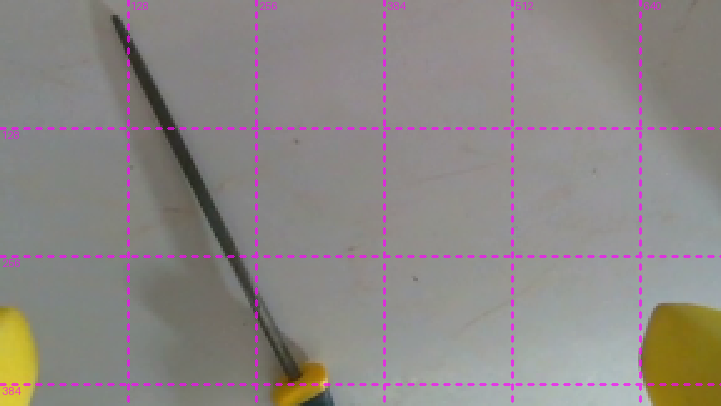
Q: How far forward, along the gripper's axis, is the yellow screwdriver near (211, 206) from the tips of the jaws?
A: approx. 7.1 centimetres
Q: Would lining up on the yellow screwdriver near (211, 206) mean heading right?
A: no
